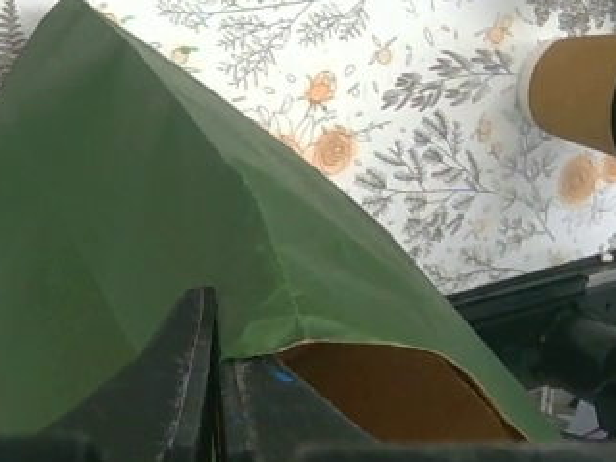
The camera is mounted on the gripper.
> Checking: how far is the surface at (487, 264) from my camera right now?
Approximately 0.556 meters
> how far between the surface at (551, 368) and the surface at (487, 264)
Approximately 0.104 meters
> How far is the surface at (420, 106) from where the picture was taken?
Approximately 0.484 meters
> How far away does the surface at (401, 187) sit from the point where this was shot?
Approximately 0.494 meters
> Tell me if the surface at (83, 430) is nearer to the camera than 0.06 meters. Write 1 for yes and 0 for no.
0
> Of the surface at (224, 268) and the surface at (551, 368), is the latter farther from the camera? Write 1 for yes and 0 for no.
1
> What's the z-distance of the surface at (326, 418) from the camera?
Approximately 0.086 meters
